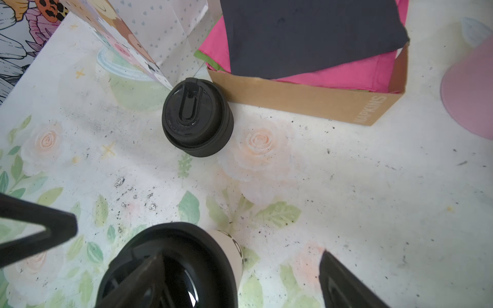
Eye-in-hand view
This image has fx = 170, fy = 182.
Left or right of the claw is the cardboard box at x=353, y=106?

right

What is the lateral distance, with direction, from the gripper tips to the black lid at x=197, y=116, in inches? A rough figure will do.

2 left

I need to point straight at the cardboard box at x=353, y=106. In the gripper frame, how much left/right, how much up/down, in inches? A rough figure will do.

5 right, 2 up

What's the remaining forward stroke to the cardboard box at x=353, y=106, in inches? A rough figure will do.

5

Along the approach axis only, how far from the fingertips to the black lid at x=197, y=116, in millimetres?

140

